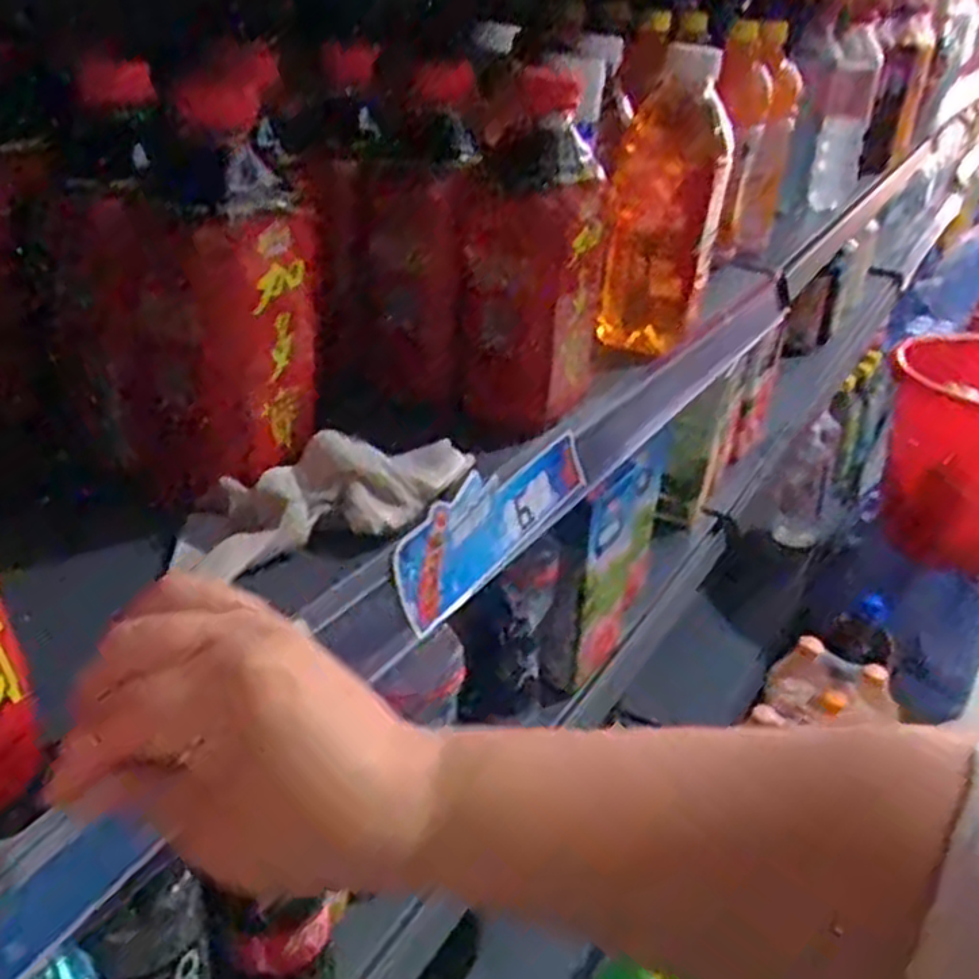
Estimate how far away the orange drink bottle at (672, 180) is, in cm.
74.6
